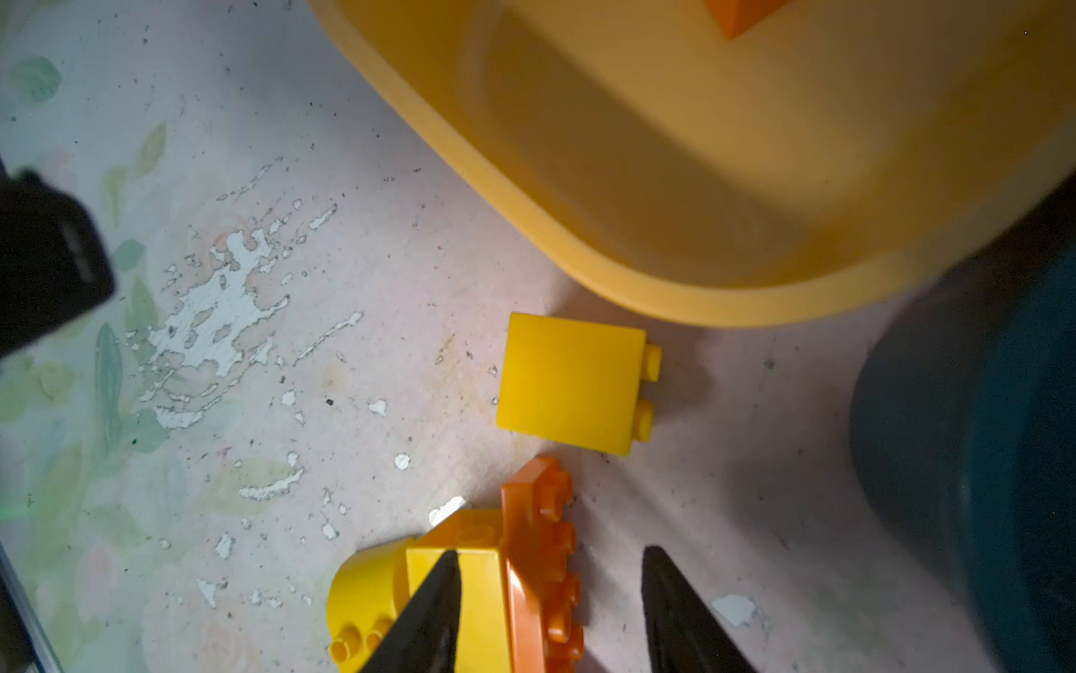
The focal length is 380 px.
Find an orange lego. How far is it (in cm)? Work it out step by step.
Position in the image: (539, 538)
Opposite edges: (506, 568), (566, 564)
Apparent span = √((566 - 506)² + (568 - 564)²) = 60 px
Real span ≈ 1.8 cm
Distance = focal length × real span / apparent span = 380 × 1.8 / 60 = 11.4 cm
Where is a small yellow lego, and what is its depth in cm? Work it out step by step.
Position in the image: (577, 368)
Opposite edges: (502, 374), (638, 393)
Apparent span = √((638 - 502)² + (393 - 374)²) = 137 px
Real span ≈ 3.8 cm
Distance = focal length × real span / apparent span = 380 × 3.8 / 137 = 10.5 cm
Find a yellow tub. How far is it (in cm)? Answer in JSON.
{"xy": [760, 178], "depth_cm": 11.9}
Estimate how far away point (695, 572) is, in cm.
12.5
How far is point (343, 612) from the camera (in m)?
0.141
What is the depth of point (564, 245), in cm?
7.0
